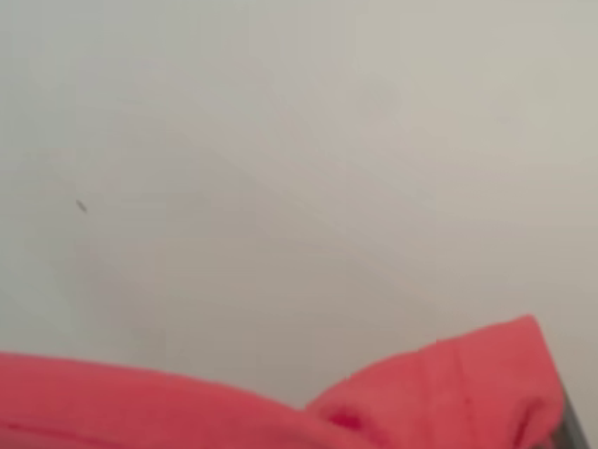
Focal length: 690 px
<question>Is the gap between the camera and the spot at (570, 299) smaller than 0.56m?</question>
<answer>Yes.</answer>
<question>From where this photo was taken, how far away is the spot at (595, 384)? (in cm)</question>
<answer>31.8</answer>
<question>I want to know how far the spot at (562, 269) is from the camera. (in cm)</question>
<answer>31.0</answer>
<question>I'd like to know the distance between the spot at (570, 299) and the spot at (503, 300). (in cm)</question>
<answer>3.4</answer>
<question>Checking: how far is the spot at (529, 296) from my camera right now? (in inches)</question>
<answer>12.6</answer>
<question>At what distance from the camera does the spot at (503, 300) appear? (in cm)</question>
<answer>32.8</answer>
